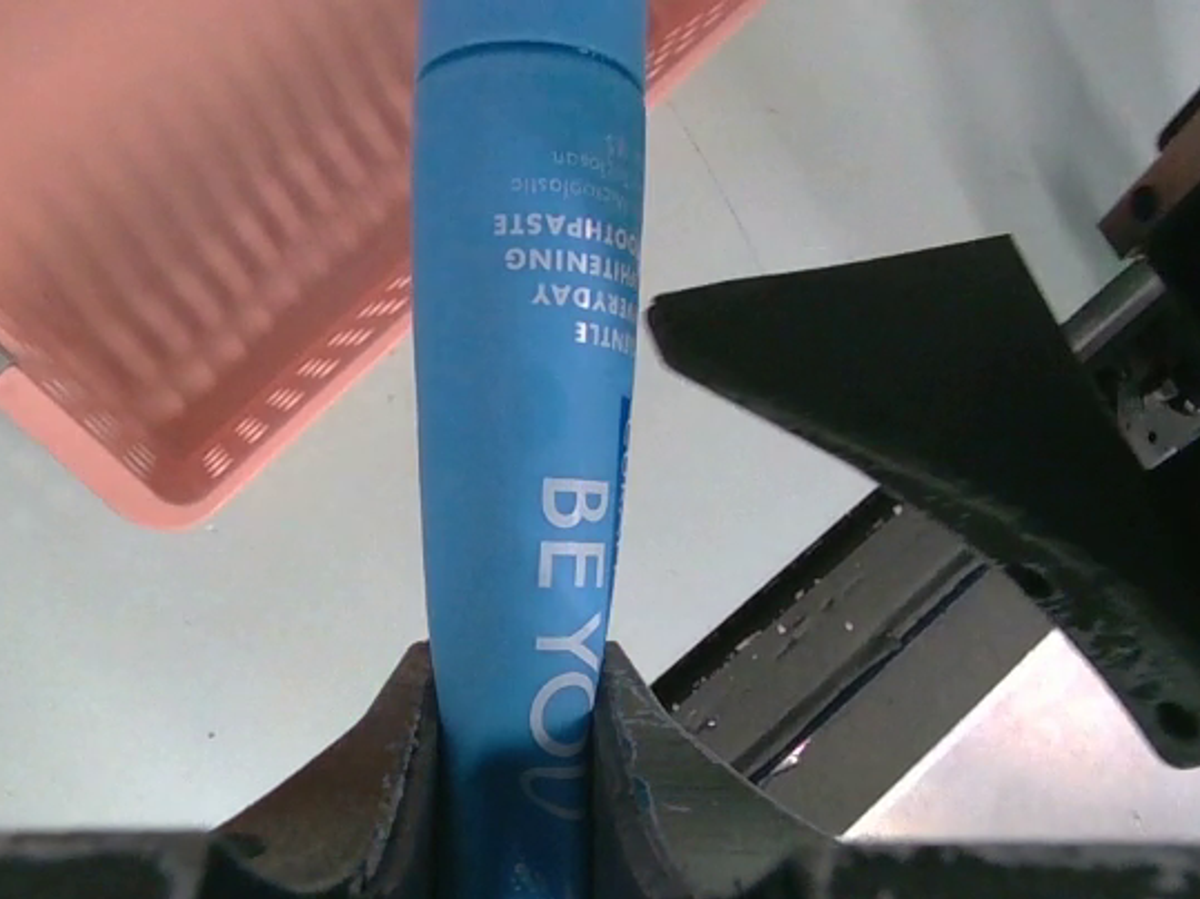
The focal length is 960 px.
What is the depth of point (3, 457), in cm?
33.1
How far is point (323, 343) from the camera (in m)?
0.345
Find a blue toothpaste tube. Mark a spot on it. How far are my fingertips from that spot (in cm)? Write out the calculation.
Where the fingertips would meet: pixel (526, 658), depth ≈ 14.9 cm
Blue toothpaste tube: pixel (533, 112), depth ≈ 10.7 cm
Ahead = object depth - fingertip depth = 10.7 - 14.9 = -4.2 cm
Right of the fingertips ≈ 0.1 cm
Down from the fingertips ≈ -6.6 cm
Distance = sqrt(ahead^2 + right^2 + down^2) = sqrt((-4.2)^2 + 0.1^2 + (-6.6)^2) = 7.8 cm
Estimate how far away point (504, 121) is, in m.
0.107
